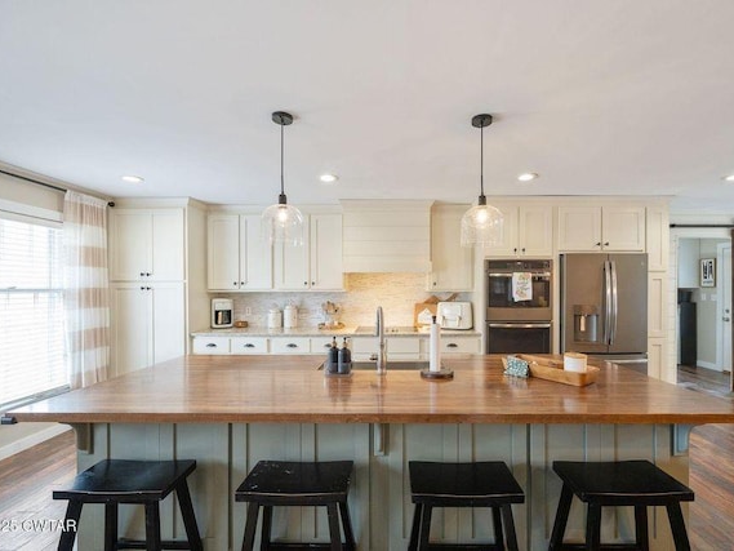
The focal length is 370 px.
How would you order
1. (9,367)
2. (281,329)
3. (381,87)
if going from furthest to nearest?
(281,329) > (9,367) > (381,87)

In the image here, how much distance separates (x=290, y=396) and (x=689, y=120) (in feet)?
8.37

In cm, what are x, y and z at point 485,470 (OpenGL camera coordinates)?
(50, -82, -153)

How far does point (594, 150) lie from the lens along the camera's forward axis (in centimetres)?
241

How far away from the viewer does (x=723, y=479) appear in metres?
2.49

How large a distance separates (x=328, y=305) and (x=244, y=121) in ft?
8.58

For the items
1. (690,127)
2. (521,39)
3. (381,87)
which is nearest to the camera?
(521,39)

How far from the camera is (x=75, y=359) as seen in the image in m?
3.55

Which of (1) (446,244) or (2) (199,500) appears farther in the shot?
(1) (446,244)

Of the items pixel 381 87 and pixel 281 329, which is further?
pixel 281 329

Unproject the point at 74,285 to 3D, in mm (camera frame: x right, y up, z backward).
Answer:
(-2722, -97, -3556)

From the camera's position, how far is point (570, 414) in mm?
1383

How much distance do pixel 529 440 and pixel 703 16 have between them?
1760mm

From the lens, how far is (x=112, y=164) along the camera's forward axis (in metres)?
2.88

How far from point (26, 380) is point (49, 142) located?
214cm

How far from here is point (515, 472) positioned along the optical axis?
66.4 inches

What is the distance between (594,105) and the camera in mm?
1800

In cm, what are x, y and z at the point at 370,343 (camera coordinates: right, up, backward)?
(5, -71, -380)

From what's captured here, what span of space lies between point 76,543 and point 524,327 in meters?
3.53

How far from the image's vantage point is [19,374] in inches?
128

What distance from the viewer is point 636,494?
1305 millimetres

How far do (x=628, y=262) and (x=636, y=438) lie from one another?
8.15 ft

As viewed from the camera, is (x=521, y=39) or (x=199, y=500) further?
(x=199, y=500)
